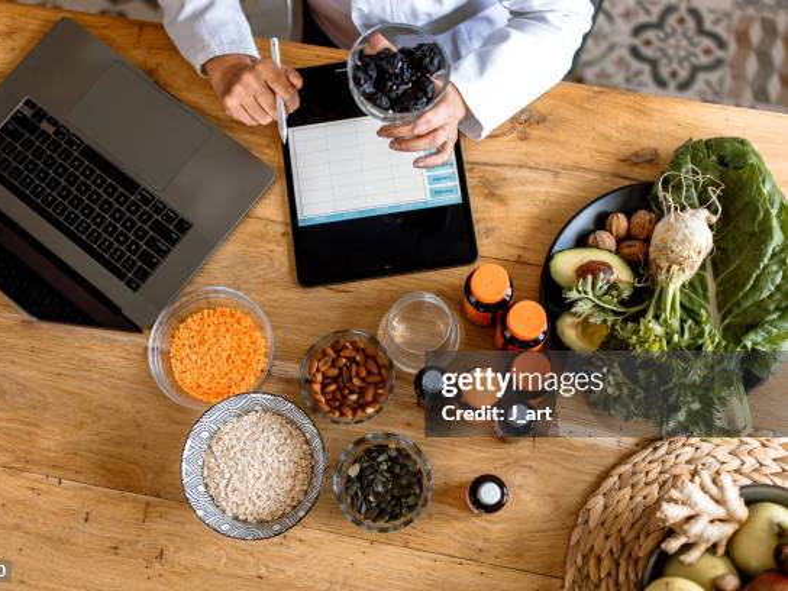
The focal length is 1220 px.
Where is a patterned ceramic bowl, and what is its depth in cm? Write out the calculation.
Position in the image: (199, 454)
Opposite edges: (212, 527), (286, 399)
Apparent size = √((286 − 212)² + (527 − 399)²) = 148 px
Physical size ≈ 17.5 cm
Distance = focal length × physical size / apparent size = 1220 × 17.5 / 148 = 144.3 cm
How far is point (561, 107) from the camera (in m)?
1.53
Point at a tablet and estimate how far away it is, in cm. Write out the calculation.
Position in the image: (367, 194)
Opposite edges: (294, 113), (430, 267)
Apparent size = √((430 − 294)² + (267 − 113)²) = 205 px
Physical size ≈ 25.5 cm
Distance = focal length × physical size / apparent size = 1220 × 25.5 / 205 = 151.8 cm
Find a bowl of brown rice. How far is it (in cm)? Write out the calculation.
Position in the image: (252, 467)
Opposite edges: (210, 527), (296, 406)
Apparent size = √((296 − 210)² + (527 − 406)²) = 148 px
Physical size ≈ 17.6 cm
Distance = focal length × physical size / apparent size = 1220 × 17.6 / 148 = 145.1 cm
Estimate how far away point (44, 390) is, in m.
1.49
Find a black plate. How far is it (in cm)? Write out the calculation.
Position in the image: (578, 239)
Opposite edges: (551, 346), (638, 183)
Apparent size = √((638 − 551)² + (346 − 183)²) = 185 px
Physical size ≈ 22.3 cm
Distance = focal length × physical size / apparent size = 1220 × 22.3 / 185 = 147.1 cm
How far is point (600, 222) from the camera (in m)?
1.47
